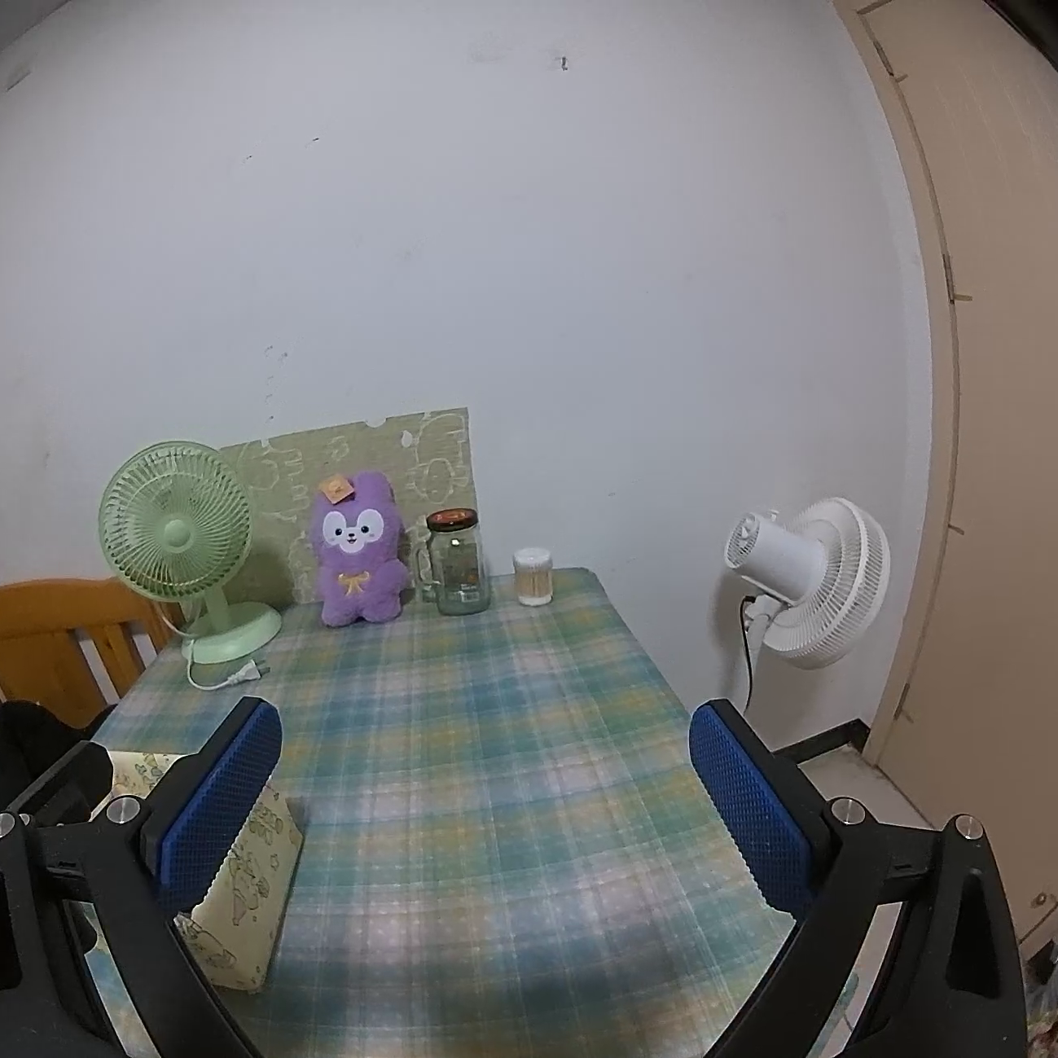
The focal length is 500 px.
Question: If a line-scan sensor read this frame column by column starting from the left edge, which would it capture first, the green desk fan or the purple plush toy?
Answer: the green desk fan

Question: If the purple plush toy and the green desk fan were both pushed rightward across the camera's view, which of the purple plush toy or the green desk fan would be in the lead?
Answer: the purple plush toy

